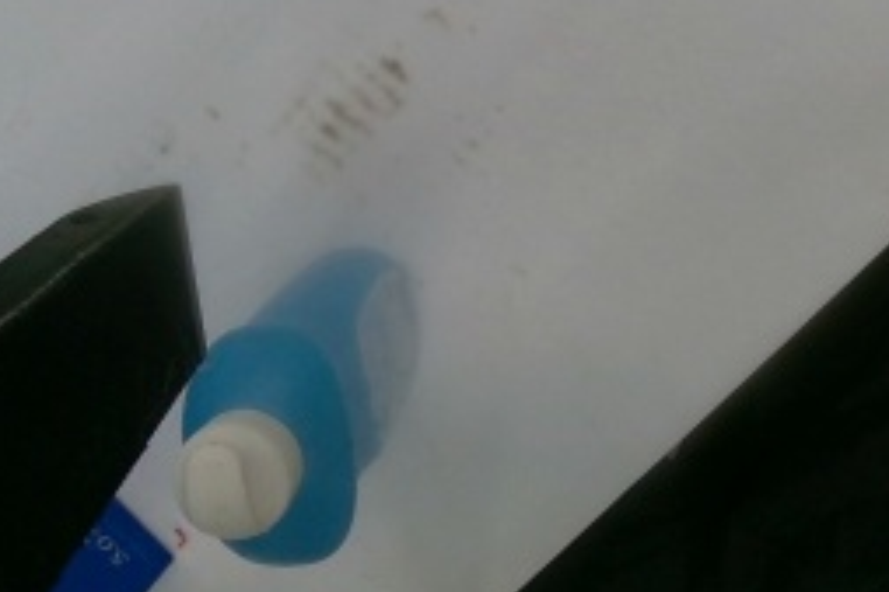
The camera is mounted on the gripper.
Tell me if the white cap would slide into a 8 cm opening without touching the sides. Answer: Yes
